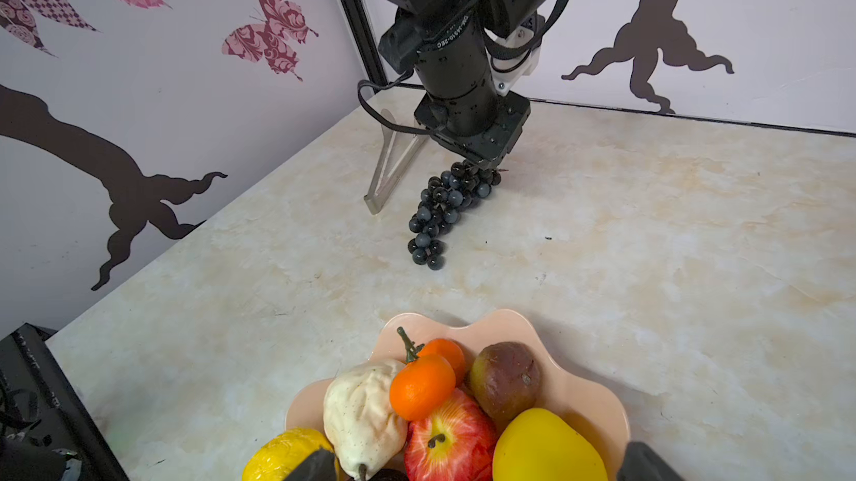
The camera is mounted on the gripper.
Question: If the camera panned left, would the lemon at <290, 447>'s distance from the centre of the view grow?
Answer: no

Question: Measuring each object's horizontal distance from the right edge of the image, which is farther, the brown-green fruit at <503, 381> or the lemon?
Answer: the lemon

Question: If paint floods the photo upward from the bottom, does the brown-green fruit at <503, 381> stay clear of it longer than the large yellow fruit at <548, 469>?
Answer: yes

